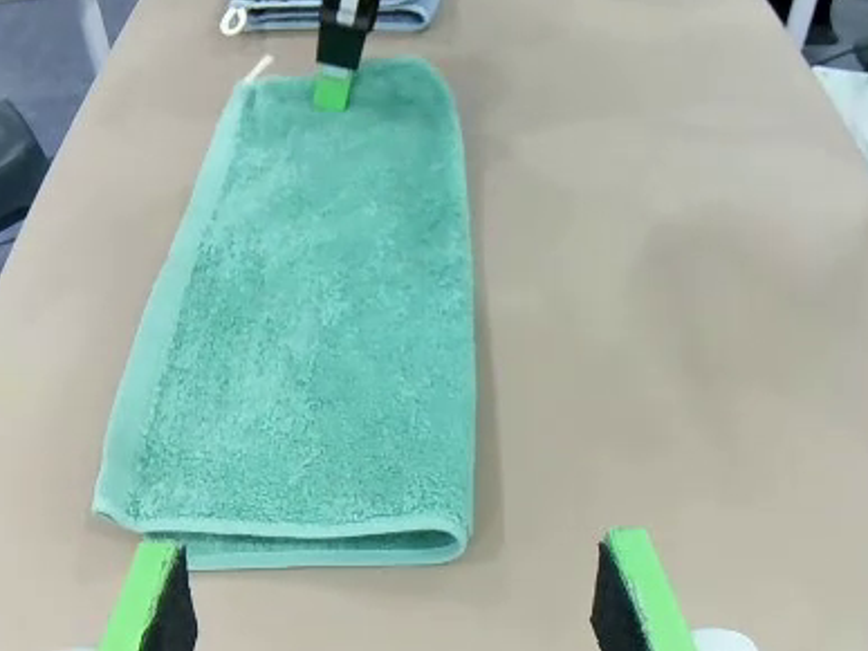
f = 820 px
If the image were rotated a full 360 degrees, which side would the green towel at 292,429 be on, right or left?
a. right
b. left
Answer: b
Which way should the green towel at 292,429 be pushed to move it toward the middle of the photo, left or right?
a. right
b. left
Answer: a
